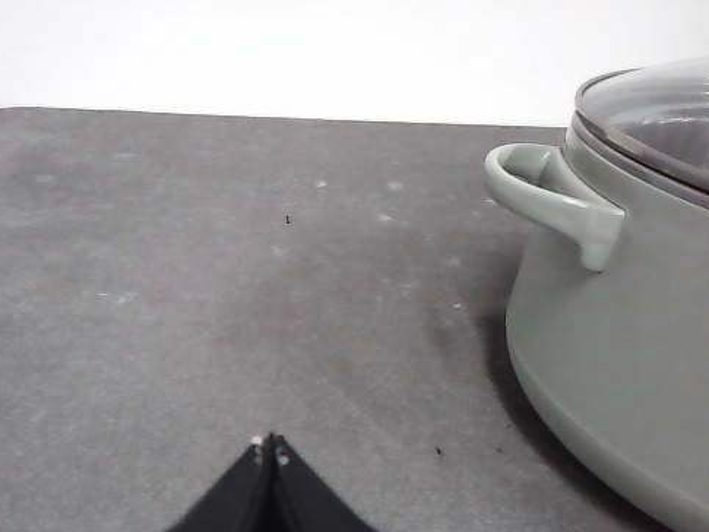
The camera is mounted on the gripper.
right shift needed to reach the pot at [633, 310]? yes
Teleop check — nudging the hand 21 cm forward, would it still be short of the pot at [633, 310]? no
